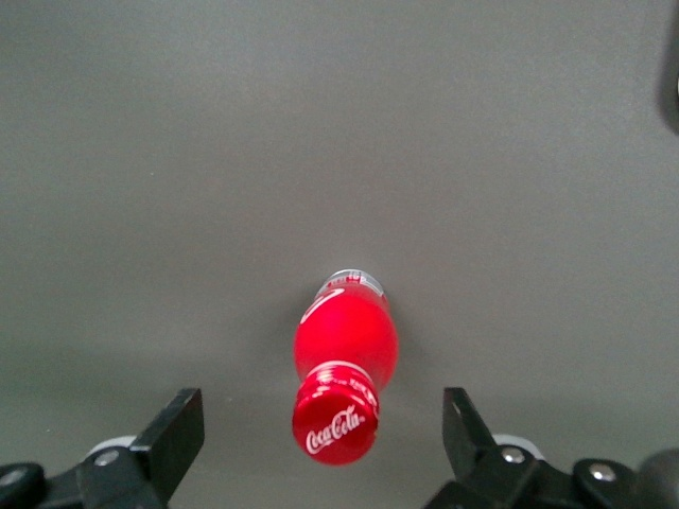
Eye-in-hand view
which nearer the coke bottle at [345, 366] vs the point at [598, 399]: the coke bottle at [345, 366]
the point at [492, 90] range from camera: 287mm
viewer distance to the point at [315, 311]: 199mm
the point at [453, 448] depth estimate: 124mm
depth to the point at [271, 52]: 287mm
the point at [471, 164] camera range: 293mm
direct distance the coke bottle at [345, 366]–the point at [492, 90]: 237mm
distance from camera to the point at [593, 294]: 300mm
